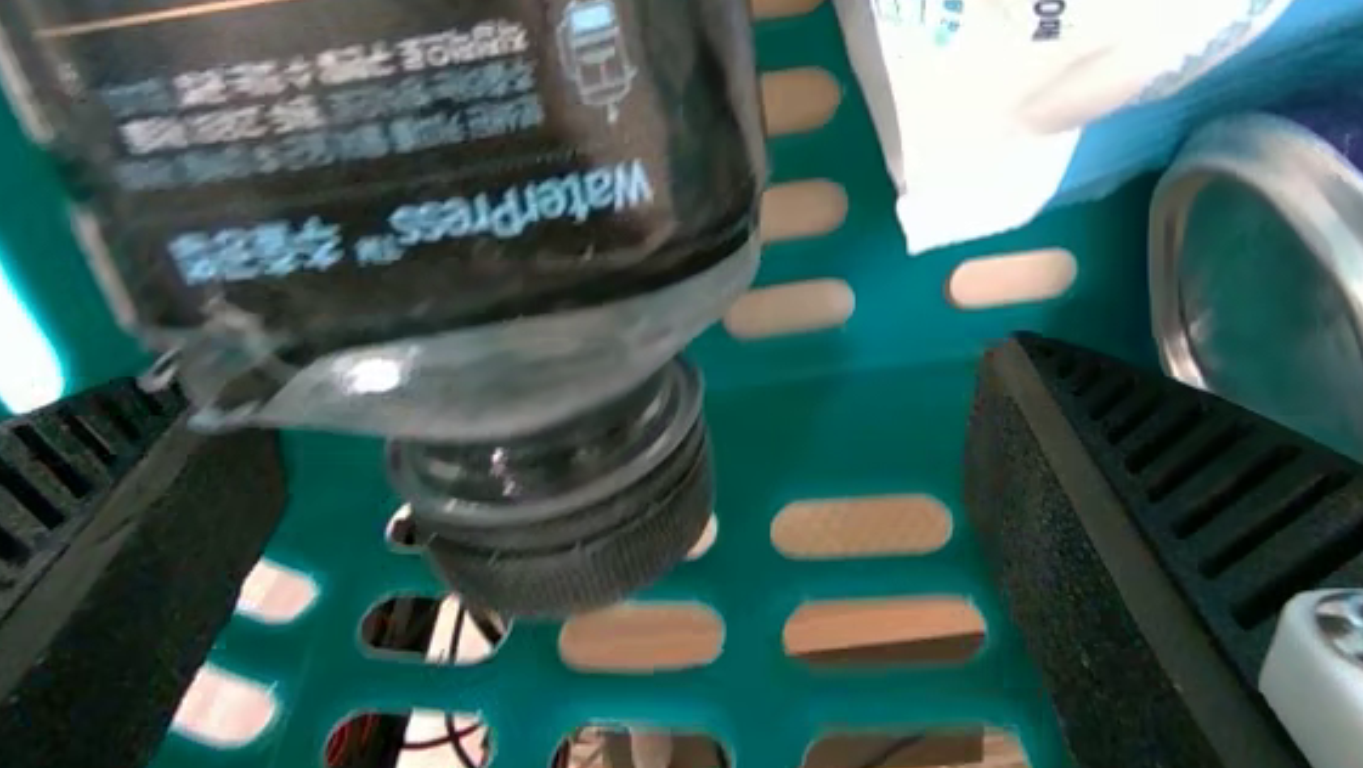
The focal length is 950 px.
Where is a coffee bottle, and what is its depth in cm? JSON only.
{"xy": [377, 57], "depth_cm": 6.9}
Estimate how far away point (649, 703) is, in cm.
11.9
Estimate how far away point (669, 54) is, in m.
0.077
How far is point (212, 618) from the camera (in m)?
0.100
